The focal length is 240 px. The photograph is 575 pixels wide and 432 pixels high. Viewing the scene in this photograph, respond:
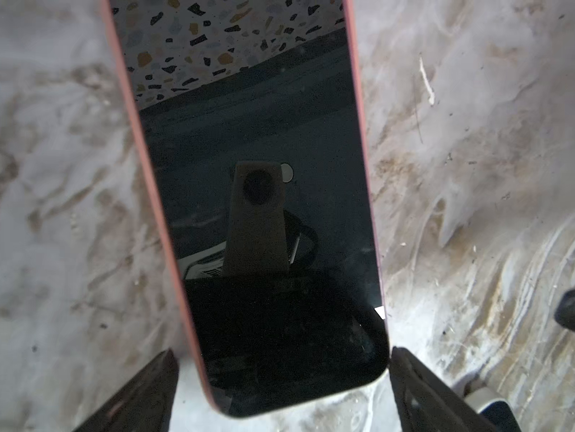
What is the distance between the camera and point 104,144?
0.271ft

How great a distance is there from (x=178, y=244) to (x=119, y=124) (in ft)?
0.141

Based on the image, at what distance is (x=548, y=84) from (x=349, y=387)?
157 millimetres

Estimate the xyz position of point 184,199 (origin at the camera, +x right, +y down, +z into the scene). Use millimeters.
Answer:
(-35, -5, 81)

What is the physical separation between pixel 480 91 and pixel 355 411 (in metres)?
0.151

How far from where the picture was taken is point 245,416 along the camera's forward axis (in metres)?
0.090

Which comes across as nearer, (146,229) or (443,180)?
(146,229)

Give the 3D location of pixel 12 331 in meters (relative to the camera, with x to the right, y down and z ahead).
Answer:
(-0.097, 0.038, 0.082)

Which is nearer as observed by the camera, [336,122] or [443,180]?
[336,122]

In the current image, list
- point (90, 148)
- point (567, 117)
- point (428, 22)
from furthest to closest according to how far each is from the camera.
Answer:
point (567, 117)
point (428, 22)
point (90, 148)

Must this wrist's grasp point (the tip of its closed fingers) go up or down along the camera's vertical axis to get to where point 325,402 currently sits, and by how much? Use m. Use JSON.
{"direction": "down", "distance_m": 0.028}

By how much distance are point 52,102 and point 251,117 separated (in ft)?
0.208

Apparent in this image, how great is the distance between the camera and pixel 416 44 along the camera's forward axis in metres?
0.102

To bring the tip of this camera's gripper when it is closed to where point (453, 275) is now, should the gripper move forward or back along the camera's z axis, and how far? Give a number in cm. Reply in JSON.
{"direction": "forward", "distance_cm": 2.8}

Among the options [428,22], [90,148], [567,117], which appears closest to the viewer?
[90,148]

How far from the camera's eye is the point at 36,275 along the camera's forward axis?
3.23 inches

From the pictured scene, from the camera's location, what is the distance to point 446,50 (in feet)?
0.346

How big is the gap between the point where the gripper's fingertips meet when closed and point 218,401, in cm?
2.6

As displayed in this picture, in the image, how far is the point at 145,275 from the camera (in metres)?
0.090

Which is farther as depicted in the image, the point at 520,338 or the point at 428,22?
the point at 520,338

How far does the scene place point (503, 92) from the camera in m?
0.114

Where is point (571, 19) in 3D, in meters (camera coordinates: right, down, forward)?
(0.129, -0.083, 0.117)

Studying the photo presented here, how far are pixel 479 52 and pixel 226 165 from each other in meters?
0.117

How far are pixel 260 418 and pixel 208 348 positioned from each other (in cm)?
4.8

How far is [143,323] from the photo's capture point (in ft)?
0.299

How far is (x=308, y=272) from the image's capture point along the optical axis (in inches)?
3.53

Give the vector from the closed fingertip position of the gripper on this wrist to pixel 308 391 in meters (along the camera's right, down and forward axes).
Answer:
(0.011, 0.009, 0.001)
